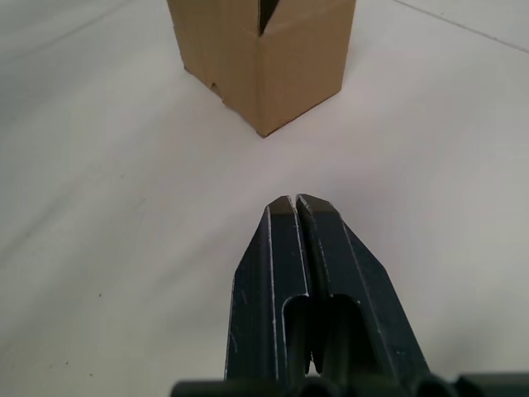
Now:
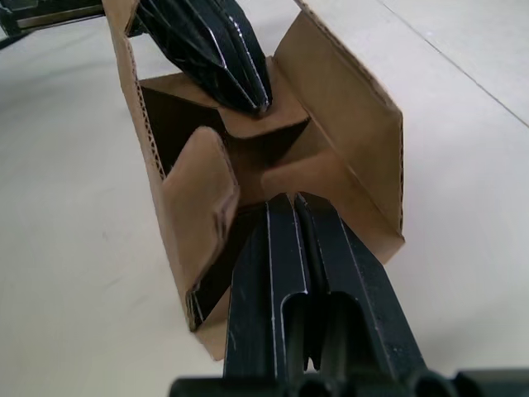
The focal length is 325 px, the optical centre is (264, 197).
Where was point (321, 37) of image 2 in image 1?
out of view
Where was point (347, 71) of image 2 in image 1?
out of view
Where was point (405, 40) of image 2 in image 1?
out of view
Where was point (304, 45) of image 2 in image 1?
out of view
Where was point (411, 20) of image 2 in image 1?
out of view
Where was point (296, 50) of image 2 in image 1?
out of view
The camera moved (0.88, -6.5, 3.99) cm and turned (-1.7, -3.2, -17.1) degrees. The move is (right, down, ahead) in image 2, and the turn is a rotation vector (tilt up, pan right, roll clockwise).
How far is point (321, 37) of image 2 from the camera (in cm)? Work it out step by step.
Same point in image 1: out of view, so can't triangulate
Depth by eye ≈ 11.0 cm
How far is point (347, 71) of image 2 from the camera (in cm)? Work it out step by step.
Same point in image 1: out of view, so can't triangulate
Depth by eye ≈ 10.2 cm
